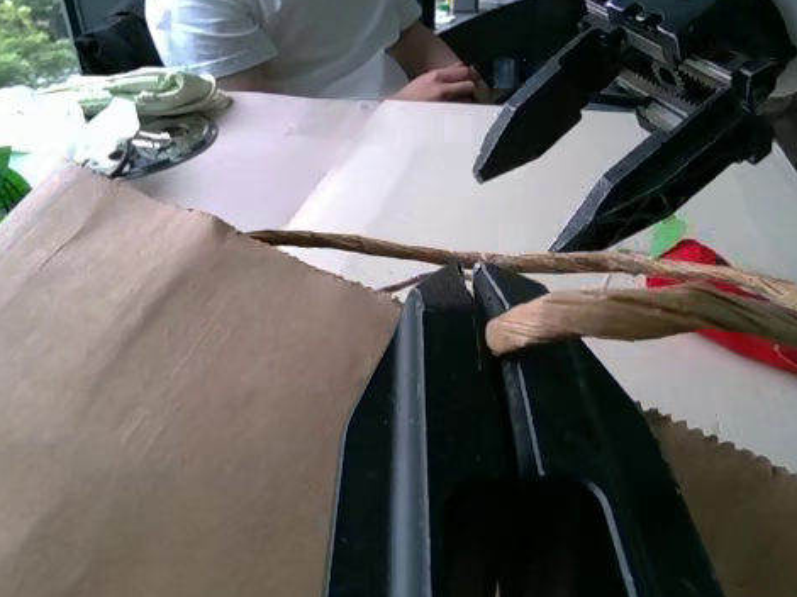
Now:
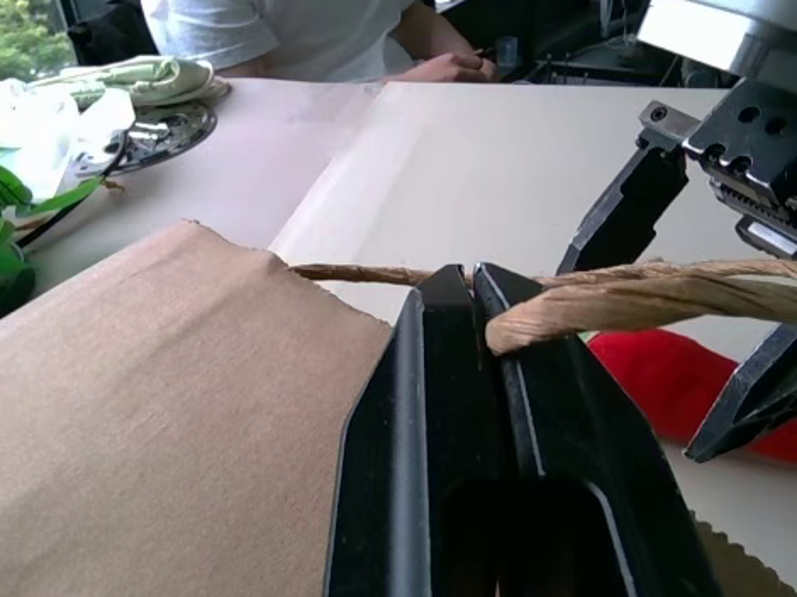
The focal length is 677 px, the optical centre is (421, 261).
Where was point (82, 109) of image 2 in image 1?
[88, 117]
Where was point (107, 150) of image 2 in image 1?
[111, 157]
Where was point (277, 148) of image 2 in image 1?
[276, 159]
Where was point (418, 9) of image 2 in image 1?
[416, 29]
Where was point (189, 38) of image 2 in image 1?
[191, 47]
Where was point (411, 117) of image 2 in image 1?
[407, 134]
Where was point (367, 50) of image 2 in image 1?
[364, 64]
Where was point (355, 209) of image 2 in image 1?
[351, 220]
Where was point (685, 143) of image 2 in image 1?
moved
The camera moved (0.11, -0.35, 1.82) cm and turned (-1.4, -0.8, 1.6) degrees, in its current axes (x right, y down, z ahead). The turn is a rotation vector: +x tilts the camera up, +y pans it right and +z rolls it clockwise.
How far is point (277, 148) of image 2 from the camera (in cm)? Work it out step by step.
Match in image 1: (276, 159)
Lens distortion: small
Corrected for the turn = (276, 159) rotated by (1.4, 0.8, -1.6) degrees = (282, 146)
Disparity in x = 282 - 277 = 5 px, too small to triangulate
Depth by eye ≈ 58.7 cm
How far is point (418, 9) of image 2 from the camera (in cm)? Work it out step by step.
Match in image 1: (416, 29)
Lens distortion: small
Corrected for the turn = (416, 29) rotated by (1.4, 0.8, -1.6) degrees = (419, 10)
Disparity in x = 419 - 418 = 1 px, too small to triangulate
Depth by eye ≈ 100.4 cm
